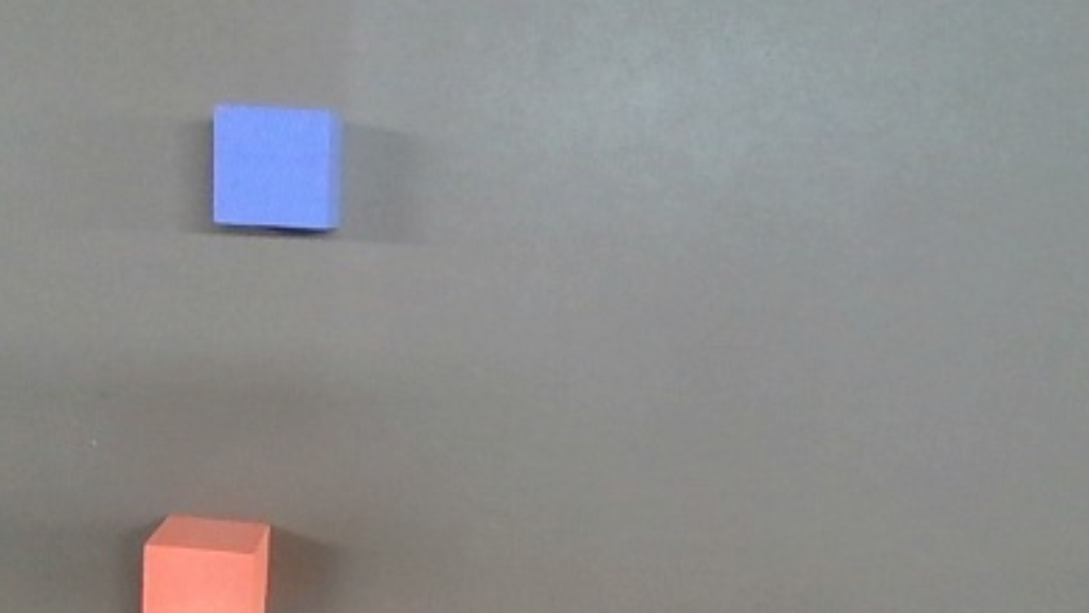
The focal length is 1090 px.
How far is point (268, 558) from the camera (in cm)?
66.9
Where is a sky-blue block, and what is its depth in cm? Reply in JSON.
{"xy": [277, 158], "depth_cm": 56.4}
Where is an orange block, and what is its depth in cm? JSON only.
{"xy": [201, 560], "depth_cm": 61.3}
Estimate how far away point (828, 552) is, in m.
0.67
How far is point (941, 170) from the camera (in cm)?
61.9
